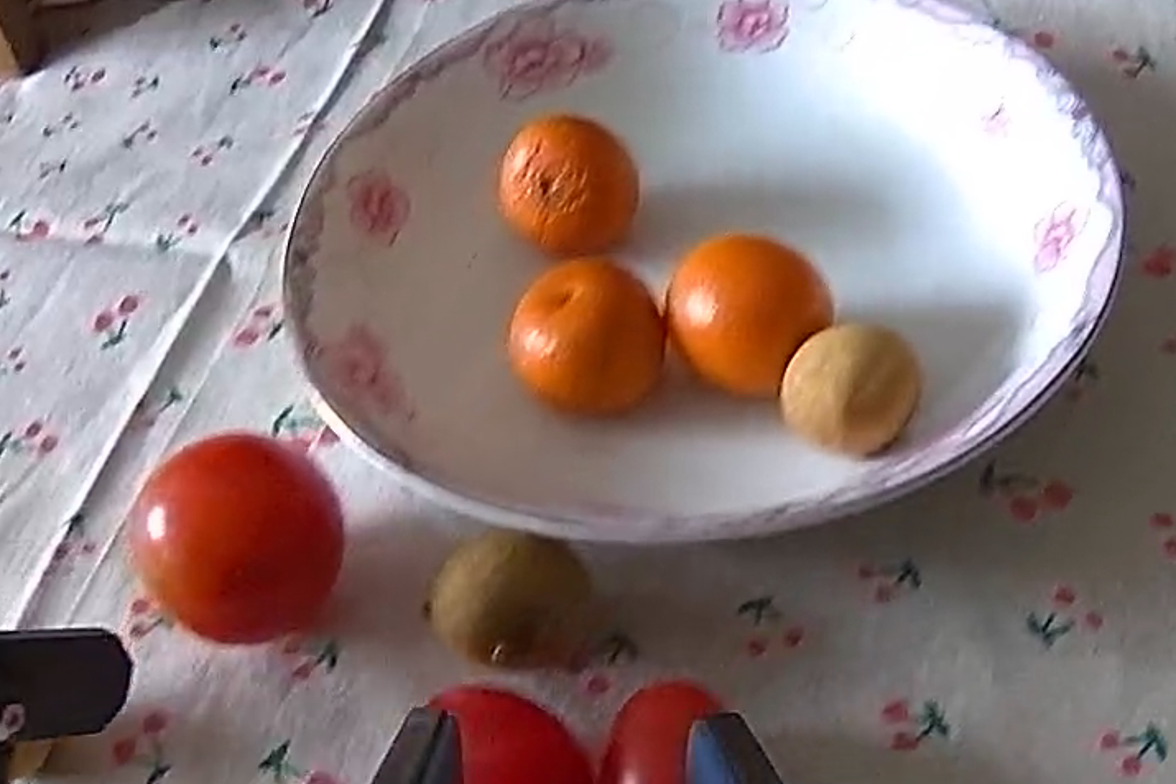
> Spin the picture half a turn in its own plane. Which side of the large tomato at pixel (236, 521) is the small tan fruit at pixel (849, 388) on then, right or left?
Left.
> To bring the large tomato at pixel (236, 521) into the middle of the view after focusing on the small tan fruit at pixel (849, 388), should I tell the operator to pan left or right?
Left.
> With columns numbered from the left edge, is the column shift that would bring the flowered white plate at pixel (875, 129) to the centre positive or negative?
Negative.
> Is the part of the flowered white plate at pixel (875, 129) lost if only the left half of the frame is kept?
Yes.
